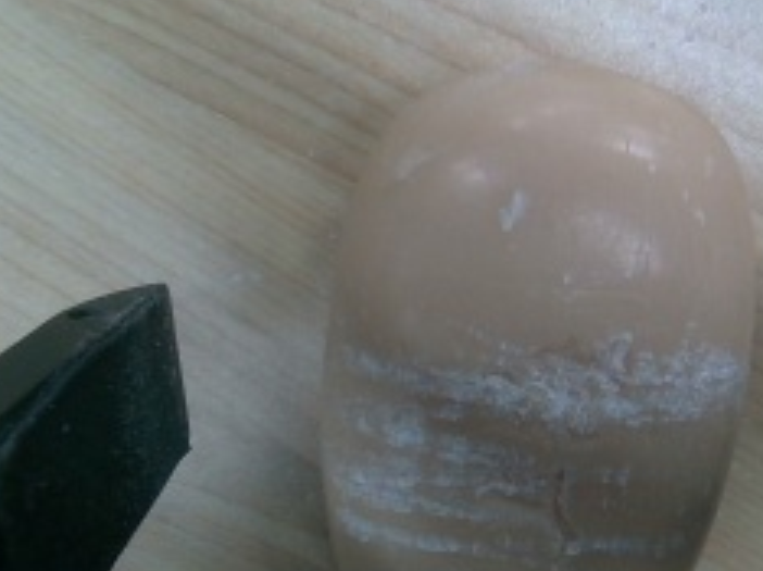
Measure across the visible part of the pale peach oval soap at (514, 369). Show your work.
Actual span ~ 4.8 cm
Endpoints: (327, 347), (741, 396)
Apparent span = sqrt((741 - 327)**2 + (396 - 347)**2) = 417 px
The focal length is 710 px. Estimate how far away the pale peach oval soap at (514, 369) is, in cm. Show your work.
Distance from the camera = focal length * actual span / apparent span = 710 * 4.8 / 417 = 8.2 cm
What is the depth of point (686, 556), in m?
0.09
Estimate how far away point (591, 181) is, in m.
0.07
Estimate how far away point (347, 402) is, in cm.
8.1
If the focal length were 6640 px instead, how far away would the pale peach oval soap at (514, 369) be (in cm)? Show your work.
Distance from the camera = focal length * actual span / apparent span = 6640 * 4.8 / 417 = 76.4 cm
